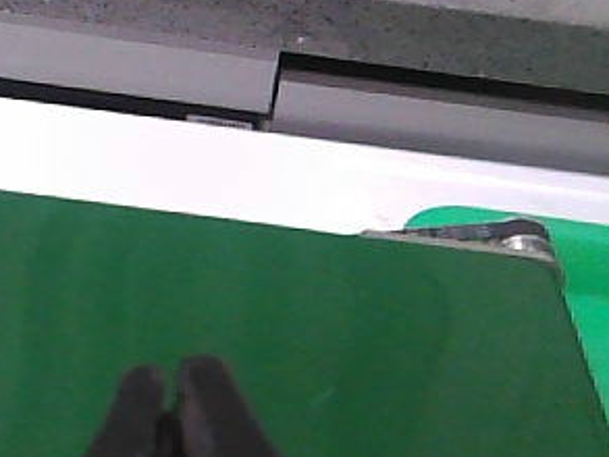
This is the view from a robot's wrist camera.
Depth-wise, how much farther is pixel (267, 140) than pixel (17, 364) (millimetres)? Answer: 259 millimetres
If you stretched a string from pixel (568, 271) straight to pixel (17, 364), how long would it be (millimetres)? Answer: 284 millimetres
So how far is pixel (256, 269) from pixel (98, 46) (millimetres)? Answer: 233 millimetres
1000 millimetres — is pixel (98, 46) closer than that to the camera? Answer: yes
Which is nearer to the camera, would you say: pixel (568, 271) or pixel (256, 269)? Answer: pixel (256, 269)
Quick check: how far is pixel (549, 412) from pixel (277, 208) (millimetres)? Answer: 213 millimetres
Compare the depth of pixel (277, 208) and pixel (549, 412); which is closer to the camera? Answer: pixel (549, 412)
